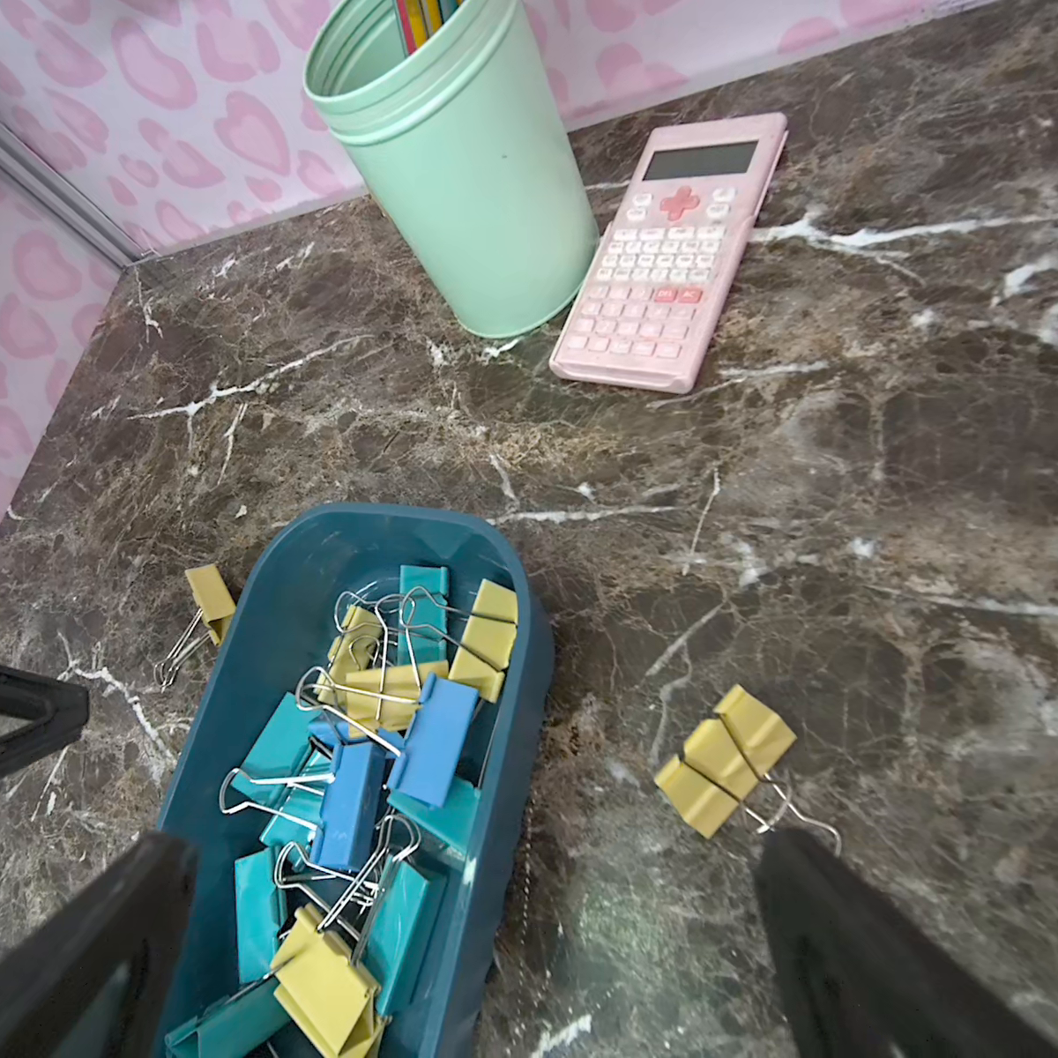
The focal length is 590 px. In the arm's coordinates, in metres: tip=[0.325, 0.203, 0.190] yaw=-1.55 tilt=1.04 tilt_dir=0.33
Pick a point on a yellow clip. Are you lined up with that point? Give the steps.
Yellow clip: at (763, 736)
Where the gripper would land if lowered straight down: (676, 878)
Error right in the image ≈ 0.042 m
Error up in the image ≈ 0.043 m
Image right, in the arm's axes = (cos(yaw), sin(yaw)) = (cos(-1.55), sin(-1.55)) = (0.021, -1.000)
Image up, in the arm's axes = (-sin(yaw), cos(yaw)) = (1.000, 0.021)
Move = error right * image right + error up * image up = 0.042 * (0.021, -1.000) + 0.043 * (1.000, 0.021) = (0.044, -0.041) m
Goal = tip + move = (0.325, 0.203) + (0.044, -0.041) = (0.369, 0.162) m
Distance to move = sqrt(0.044^2 + (-0.041)^2) = 0.060 m
Lined up (within 0.02 m)? 0.060 >= 0.02, so no
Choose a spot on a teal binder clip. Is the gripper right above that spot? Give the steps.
Teal binder clip: at (257, 890)
Where the gripper would land if lowered straight down: (676, 878)
Error right in the image ≈ -0.198 m
Error up in the image ≈ -0.008 m
Image right, in the arm's axes = (cos(yaw), sin(yaw)) = (cos(-1.55), sin(-1.55)) = (0.021, -1.000)
Image up, in the arm's axes = (-sin(yaw), cos(yaw)) = (1.000, 0.021)
Move = error right * image right + error up * image up = -0.198 * (0.021, -1.000) + (-0.008) * (1.000, 0.021) = (-0.012, 0.198) m
Goal = tip + move = (0.325, 0.203) + (-0.012, 0.198) = (0.313, 0.401) m
Distance to move = sqrt((-0.012)^2 + 0.198^2) = 0.198 m
Lined up (within 0.02 m)? 0.198 >= 0.02, so no
